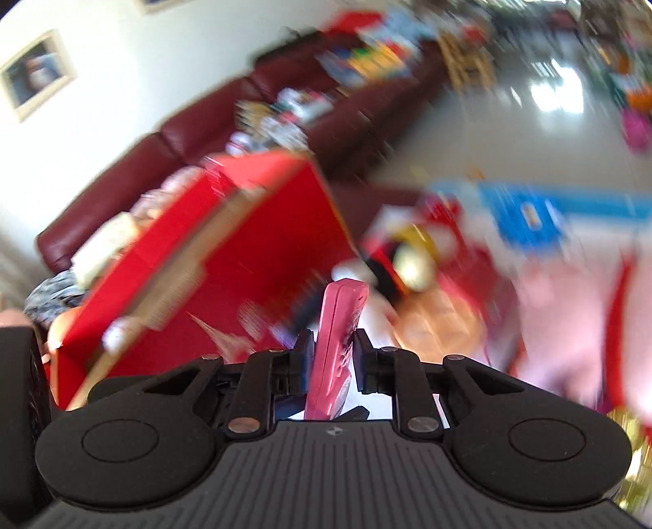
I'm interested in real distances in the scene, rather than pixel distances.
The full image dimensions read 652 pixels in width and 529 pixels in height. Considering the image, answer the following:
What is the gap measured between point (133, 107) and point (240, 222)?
5.512ft

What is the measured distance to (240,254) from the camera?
0.337m

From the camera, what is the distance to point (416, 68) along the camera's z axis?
5.896 feet

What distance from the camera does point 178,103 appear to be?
149.2cm

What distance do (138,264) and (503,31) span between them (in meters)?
4.576

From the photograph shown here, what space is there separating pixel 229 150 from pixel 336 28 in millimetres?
1664

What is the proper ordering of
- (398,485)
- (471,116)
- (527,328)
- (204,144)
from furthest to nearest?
(471,116)
(204,144)
(527,328)
(398,485)

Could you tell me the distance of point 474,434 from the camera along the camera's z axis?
0.051m

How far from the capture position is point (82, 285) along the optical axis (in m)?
0.784

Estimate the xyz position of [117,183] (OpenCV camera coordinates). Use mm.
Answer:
(-1082, -407, 1193)

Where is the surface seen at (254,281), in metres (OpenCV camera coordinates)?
(-0.099, 0.020, 0.363)

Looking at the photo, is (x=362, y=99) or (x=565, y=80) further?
(x=565, y=80)

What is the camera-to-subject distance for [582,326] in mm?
163

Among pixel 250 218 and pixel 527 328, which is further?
pixel 250 218

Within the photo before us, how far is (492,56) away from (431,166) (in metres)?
1.676

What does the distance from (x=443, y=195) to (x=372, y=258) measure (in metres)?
0.280

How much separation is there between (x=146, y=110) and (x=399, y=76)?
63.98 inches

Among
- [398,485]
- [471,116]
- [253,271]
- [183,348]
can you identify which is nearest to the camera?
[398,485]

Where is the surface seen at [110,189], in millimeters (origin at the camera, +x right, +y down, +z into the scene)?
(-1108, -371, 1170)

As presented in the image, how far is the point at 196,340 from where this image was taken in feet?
1.044

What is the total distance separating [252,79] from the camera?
1646 millimetres

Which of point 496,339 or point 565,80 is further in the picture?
point 565,80

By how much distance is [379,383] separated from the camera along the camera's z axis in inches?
3.82
